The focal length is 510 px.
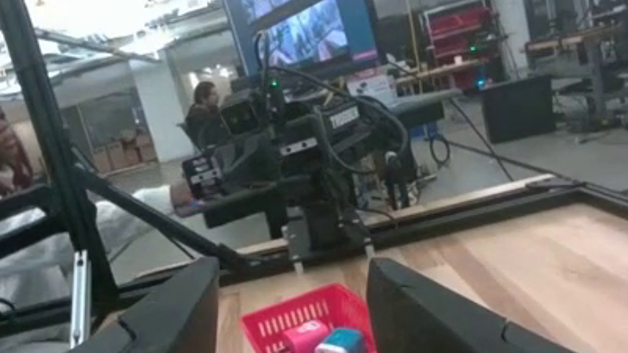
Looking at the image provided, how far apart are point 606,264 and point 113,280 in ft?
2.129

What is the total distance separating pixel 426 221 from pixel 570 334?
0.365 meters

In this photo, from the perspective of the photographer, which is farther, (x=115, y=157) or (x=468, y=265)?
(x=115, y=157)

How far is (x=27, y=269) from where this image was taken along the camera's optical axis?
32.45 inches

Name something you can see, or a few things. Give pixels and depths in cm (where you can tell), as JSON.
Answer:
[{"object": "pink cube", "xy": [303, 339], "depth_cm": 49.1}, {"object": "blue cube", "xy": [339, 350]}]

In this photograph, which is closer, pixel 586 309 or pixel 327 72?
pixel 586 309

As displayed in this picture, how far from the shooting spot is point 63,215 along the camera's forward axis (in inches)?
28.31

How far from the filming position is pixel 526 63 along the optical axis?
4.258m

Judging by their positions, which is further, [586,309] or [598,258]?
[598,258]

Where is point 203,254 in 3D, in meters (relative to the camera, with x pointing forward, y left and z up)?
(0.759, 0.170, -0.120)

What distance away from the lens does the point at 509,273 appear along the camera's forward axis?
0.613m

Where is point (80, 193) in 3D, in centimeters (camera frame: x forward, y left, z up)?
(72.3, 35.0, -2.6)

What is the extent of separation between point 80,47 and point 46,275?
13.142 ft

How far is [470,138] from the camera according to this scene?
4.145 metres

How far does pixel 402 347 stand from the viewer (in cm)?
9.0

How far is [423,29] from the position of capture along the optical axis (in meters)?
4.191

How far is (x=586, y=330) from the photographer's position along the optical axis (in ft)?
1.560

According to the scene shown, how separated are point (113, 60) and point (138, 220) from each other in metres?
3.964
